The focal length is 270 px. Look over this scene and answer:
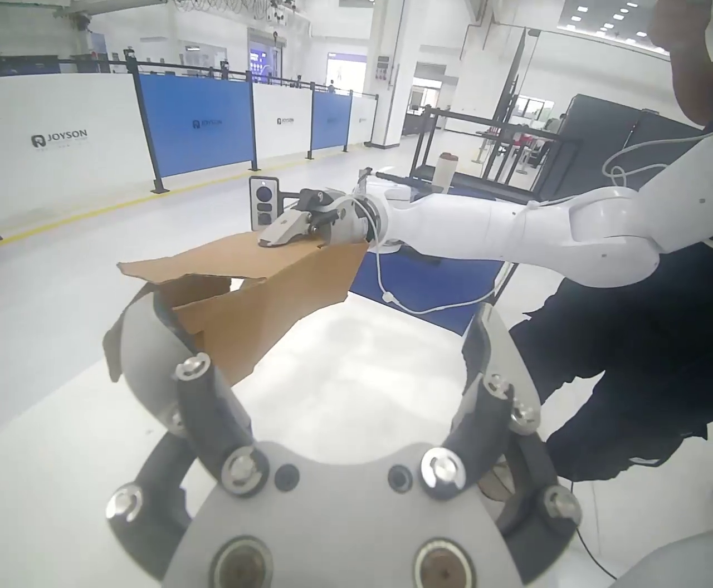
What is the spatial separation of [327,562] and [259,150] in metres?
4.387

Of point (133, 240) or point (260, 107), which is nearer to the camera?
point (133, 240)

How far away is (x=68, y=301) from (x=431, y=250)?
2.080 m

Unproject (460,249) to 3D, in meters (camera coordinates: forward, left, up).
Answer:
(0.368, -0.158, 0.062)

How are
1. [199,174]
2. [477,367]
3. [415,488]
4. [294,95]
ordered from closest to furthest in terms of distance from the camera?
[415,488] < [477,367] < [199,174] < [294,95]

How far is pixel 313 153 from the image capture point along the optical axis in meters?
4.901

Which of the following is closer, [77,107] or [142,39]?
[77,107]

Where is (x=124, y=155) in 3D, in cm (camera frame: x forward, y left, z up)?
(242.4, 213.2, 132.9)

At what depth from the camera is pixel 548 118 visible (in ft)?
15.896

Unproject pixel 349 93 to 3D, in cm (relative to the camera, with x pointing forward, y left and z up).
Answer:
(468.9, -5.8, 362.2)

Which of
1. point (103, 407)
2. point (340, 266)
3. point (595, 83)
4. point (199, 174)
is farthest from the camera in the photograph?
point (595, 83)

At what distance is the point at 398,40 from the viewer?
14.820 feet

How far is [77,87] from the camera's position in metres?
1.896

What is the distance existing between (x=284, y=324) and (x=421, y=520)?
0.557 feet

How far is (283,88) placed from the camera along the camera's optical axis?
3624mm

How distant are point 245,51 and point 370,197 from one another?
6.240 m

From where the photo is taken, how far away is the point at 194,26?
3.785 m

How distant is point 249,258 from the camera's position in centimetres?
18.8

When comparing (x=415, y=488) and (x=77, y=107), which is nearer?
(x=415, y=488)

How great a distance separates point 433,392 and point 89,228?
2933 millimetres

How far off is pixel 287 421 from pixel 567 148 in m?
1.842

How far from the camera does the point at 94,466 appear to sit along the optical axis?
1.045 ft

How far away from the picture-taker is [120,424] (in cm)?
36.7
